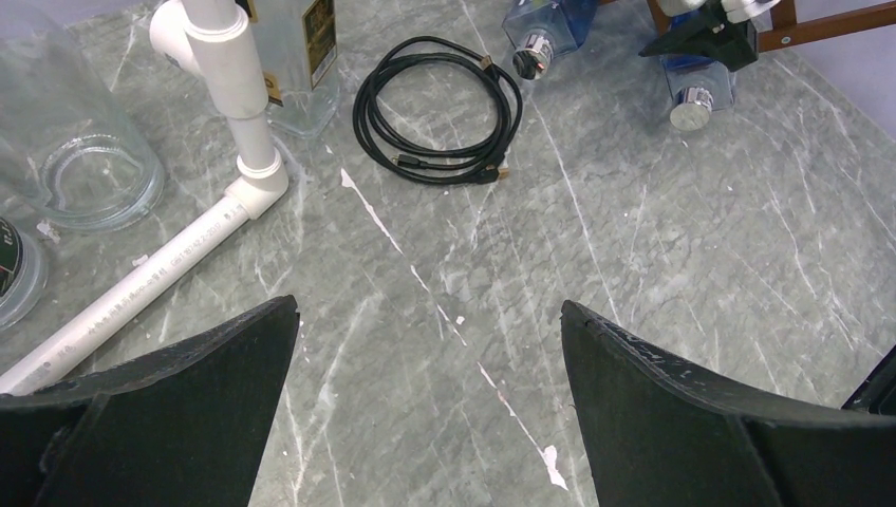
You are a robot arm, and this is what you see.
Question: Quick check: the silver cap at (x=692, y=110) wider than 2 in?
Answer: nope

